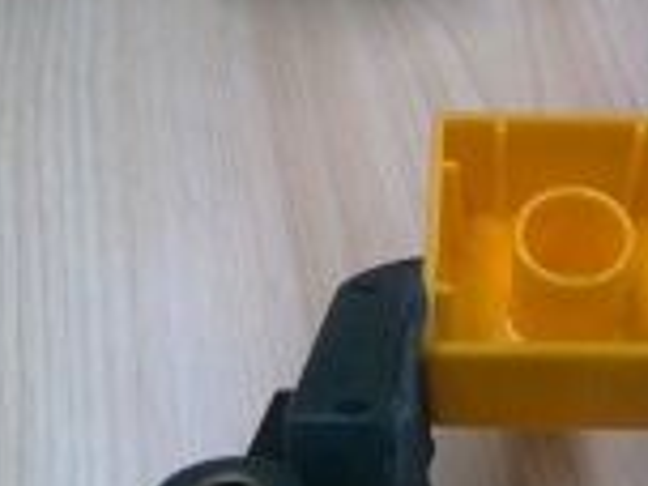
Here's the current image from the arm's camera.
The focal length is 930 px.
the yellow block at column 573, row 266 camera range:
99 mm
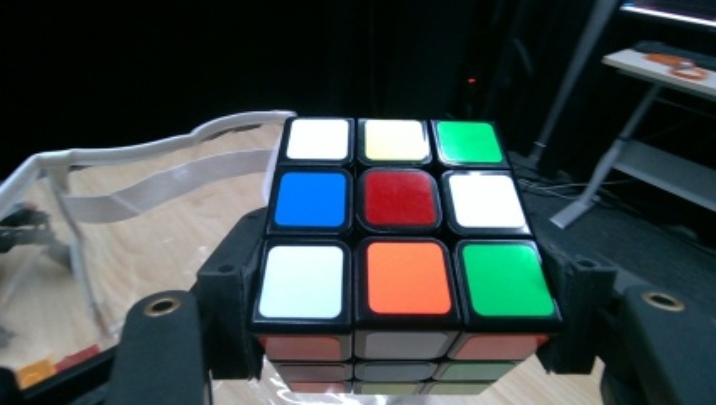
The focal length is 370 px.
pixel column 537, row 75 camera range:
1965 mm
